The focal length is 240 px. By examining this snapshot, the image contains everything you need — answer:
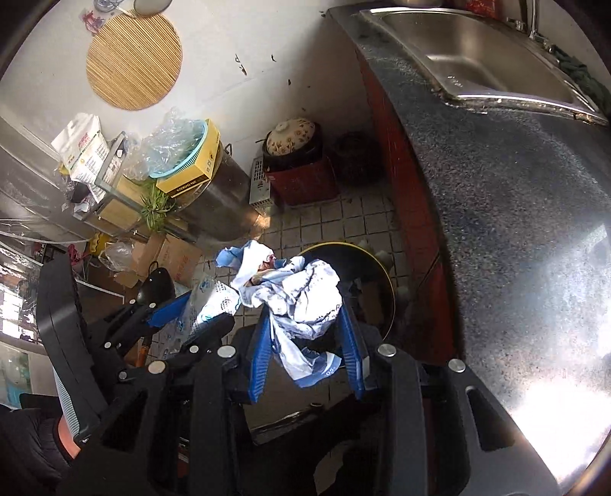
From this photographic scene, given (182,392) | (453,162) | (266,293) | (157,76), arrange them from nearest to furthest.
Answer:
1. (182,392)
2. (266,293)
3. (453,162)
4. (157,76)

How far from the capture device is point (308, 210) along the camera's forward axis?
111.9 centimetres

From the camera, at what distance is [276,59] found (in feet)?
2.134

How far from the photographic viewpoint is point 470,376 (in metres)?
0.055

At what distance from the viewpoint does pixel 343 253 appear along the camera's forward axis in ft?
1.594

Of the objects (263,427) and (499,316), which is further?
(263,427)

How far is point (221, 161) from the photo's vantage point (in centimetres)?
89.1

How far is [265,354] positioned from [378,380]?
4.8 cm

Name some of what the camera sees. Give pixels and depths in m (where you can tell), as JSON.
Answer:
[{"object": "bin", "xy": [366, 263]}, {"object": "dark tabletop", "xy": [515, 228]}, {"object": "lidded clay pot", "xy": [290, 141], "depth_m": 0.840}, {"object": "steel sink", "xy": [477, 49]}, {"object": "crumpled blue-and-white wrapper", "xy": [294, 294], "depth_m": 0.113}, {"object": "steel drum", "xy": [225, 202], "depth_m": 0.993}]

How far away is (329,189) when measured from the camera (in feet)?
3.367

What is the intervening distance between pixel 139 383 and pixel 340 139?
41.72 inches

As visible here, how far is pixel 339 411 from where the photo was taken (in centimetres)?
66.5

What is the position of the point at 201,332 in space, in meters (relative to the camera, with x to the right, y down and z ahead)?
(-0.084, 0.065, 0.163)

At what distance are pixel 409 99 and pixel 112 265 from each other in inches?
62.75

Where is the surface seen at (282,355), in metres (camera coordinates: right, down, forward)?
(-0.012, 0.051, 0.104)

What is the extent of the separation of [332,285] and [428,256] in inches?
13.11

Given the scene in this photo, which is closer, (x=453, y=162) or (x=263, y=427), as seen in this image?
(x=453, y=162)

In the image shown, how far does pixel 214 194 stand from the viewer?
0.922 m
